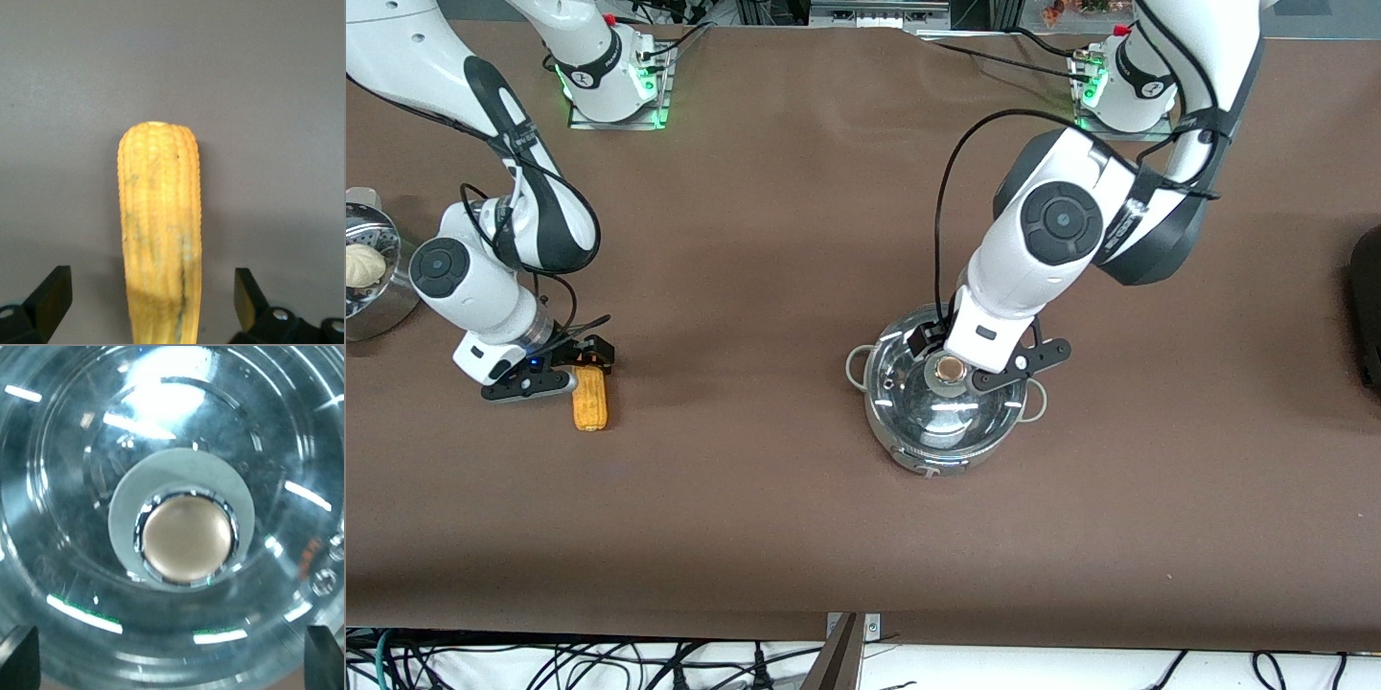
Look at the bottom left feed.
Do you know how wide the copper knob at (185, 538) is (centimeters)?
3.9 cm
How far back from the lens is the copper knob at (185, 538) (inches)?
7.5 in
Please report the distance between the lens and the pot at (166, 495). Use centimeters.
19.3 cm
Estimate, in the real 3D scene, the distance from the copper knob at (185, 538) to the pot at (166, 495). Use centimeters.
2.0 cm
